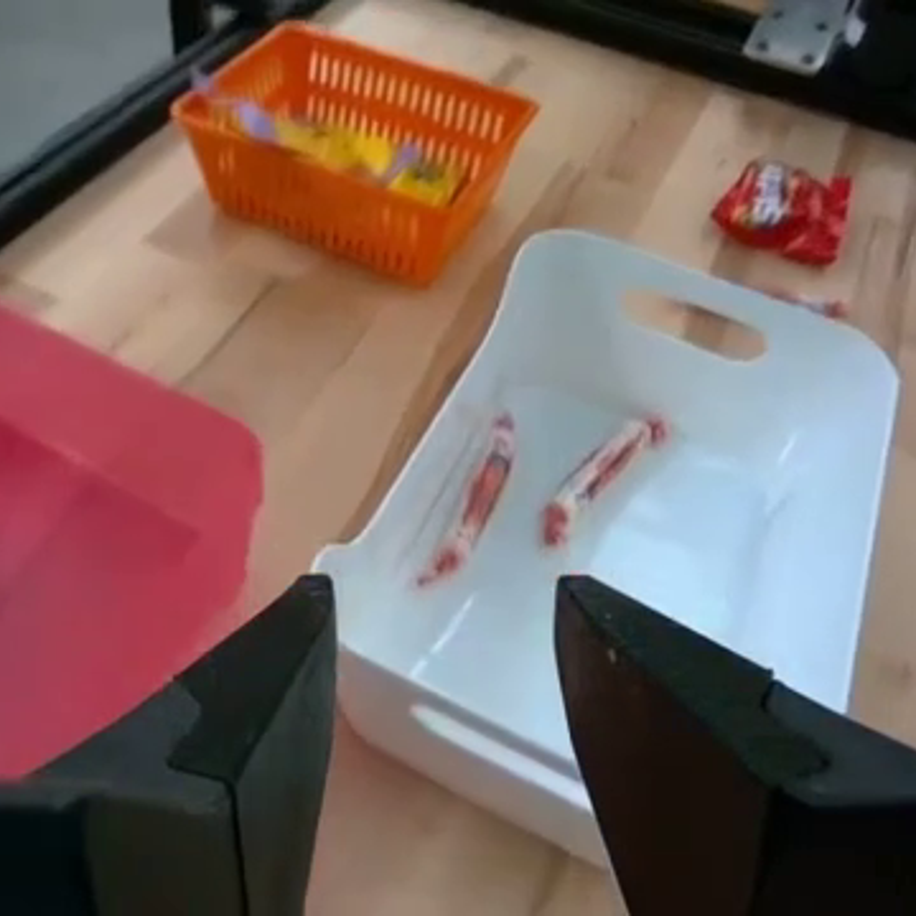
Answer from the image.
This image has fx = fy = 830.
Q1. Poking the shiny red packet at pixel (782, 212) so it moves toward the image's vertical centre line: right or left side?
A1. right

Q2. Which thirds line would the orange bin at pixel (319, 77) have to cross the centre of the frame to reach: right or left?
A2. right

